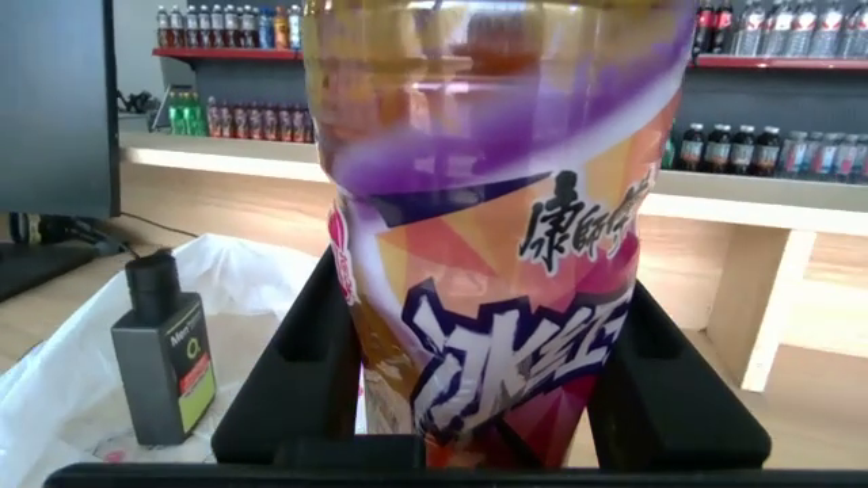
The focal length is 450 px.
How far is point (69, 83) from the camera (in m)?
0.483
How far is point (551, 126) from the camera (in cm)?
5.7
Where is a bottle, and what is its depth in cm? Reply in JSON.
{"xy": [488, 232], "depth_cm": 6.4}
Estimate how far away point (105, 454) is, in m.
0.308
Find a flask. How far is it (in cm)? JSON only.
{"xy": [164, 359], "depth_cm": 30.2}
